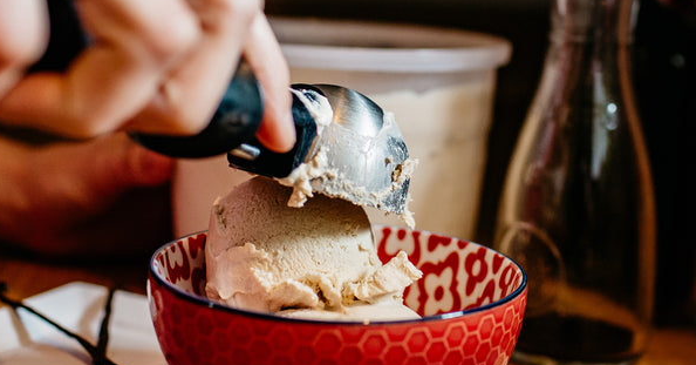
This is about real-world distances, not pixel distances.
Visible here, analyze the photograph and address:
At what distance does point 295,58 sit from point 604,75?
0.73ft

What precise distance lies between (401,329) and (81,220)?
51 cm

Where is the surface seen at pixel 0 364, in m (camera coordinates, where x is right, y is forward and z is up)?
(-0.21, 0.60, -0.11)

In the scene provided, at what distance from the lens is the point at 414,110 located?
2.29 ft

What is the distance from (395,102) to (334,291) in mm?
227

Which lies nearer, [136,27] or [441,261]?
[136,27]

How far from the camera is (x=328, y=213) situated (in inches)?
20.3

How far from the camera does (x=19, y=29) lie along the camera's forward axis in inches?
11.9

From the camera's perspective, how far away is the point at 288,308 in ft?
1.62

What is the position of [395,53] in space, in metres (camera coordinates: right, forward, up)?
(0.03, 0.67, 0.09)

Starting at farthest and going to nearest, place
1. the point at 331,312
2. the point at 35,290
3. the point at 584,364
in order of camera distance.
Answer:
1. the point at 35,290
2. the point at 584,364
3. the point at 331,312

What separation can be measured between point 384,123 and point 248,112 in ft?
0.39

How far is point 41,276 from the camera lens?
0.83 metres

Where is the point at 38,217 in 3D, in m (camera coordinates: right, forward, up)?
(-0.27, 0.85, -0.03)

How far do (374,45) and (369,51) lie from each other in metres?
0.18

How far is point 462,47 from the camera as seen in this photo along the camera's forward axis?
31.5 inches

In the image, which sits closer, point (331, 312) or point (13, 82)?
point (13, 82)

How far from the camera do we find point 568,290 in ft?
2.21

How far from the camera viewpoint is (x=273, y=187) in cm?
51

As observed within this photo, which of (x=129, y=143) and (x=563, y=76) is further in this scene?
(x=129, y=143)

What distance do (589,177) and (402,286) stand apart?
221 mm

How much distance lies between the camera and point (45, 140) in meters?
0.98

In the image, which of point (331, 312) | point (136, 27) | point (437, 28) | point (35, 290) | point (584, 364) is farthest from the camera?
point (437, 28)
